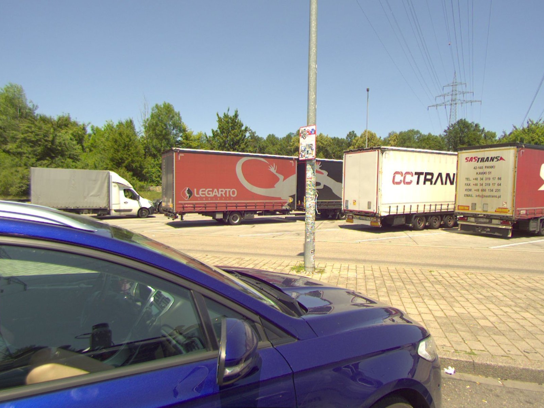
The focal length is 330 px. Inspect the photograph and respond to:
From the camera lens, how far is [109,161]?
36.1 metres

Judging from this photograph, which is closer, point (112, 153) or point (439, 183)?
point (439, 183)

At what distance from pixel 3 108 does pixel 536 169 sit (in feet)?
165

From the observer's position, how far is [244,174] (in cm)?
1928

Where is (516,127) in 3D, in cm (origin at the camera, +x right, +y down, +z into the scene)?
(2878, -864, 4004)

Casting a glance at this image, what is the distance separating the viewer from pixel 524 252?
1057 centimetres

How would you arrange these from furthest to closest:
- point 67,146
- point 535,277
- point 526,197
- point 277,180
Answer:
point 67,146 > point 277,180 > point 526,197 > point 535,277

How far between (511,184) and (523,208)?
1.54m

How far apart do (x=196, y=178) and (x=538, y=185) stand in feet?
54.2

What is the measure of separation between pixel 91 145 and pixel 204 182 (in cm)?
3230

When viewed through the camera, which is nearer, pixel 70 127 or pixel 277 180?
pixel 277 180

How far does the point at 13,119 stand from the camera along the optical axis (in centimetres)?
4126

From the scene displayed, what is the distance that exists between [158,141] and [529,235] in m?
37.6

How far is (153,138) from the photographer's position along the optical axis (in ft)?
132

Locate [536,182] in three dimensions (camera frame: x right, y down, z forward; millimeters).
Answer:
(12130, -938, 15599)

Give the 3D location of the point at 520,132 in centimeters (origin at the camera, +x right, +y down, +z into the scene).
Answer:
(2743, -759, 3758)

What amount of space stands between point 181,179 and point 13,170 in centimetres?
2121

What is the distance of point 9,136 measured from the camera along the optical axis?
4165cm

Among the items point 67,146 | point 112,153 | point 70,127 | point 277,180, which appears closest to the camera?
point 277,180

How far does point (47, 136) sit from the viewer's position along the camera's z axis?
35.4 meters

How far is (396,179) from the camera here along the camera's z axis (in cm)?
1662

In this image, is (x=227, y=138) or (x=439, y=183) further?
(x=227, y=138)

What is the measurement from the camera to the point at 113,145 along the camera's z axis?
3618cm
